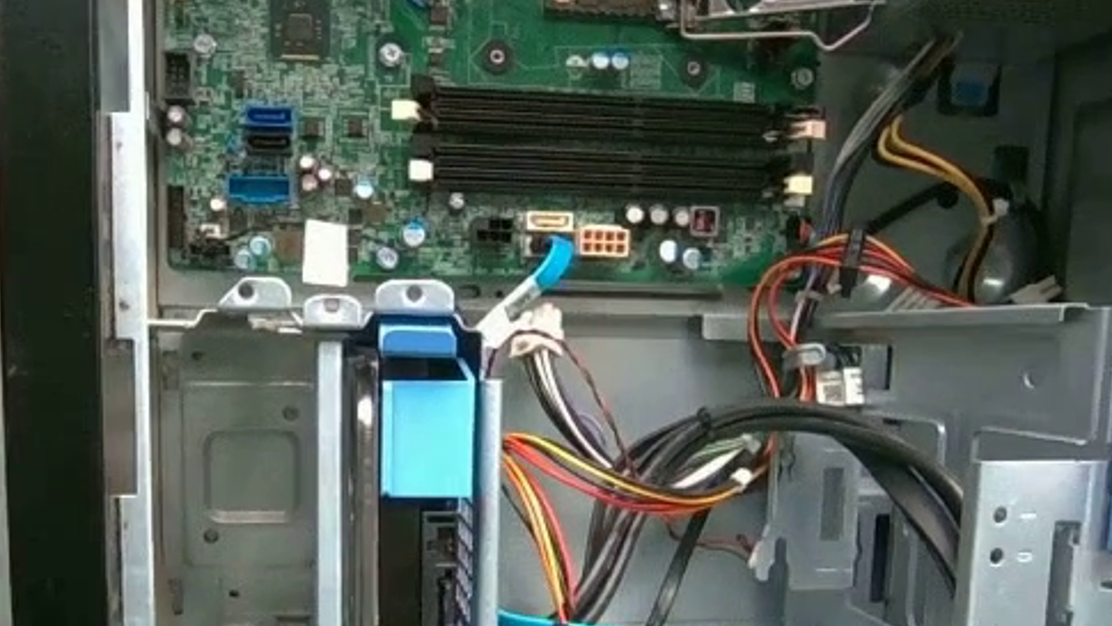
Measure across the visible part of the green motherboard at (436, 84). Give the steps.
True span: about 24.5 cm
Edges: (159, 84), (815, 84)
Span in the image = 815 - 159 = 656 px
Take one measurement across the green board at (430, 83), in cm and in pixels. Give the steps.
True span: about 23.4 cm
Edges: (191, 83), (812, 83)
Span in the image = 812 - 191 = 621 px
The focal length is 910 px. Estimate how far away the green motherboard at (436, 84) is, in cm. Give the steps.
Distance = focal length * true span / span in the image = 910 * 24.5 / 656 = 34.0 cm
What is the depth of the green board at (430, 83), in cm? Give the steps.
Distance = focal length * true span / span in the image = 910 * 23.4 / 621 = 34.3 cm
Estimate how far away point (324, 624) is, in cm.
21.0
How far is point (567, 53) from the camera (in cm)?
33.6
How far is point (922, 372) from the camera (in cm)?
29.1
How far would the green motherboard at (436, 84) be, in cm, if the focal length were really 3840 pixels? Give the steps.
Distance = focal length * true span / span in the image = 3840 * 24.5 / 656 = 143.4 cm
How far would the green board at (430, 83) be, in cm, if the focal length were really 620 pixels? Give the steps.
Distance = focal length * true span / span in the image = 620 * 23.4 / 621 = 23.4 cm
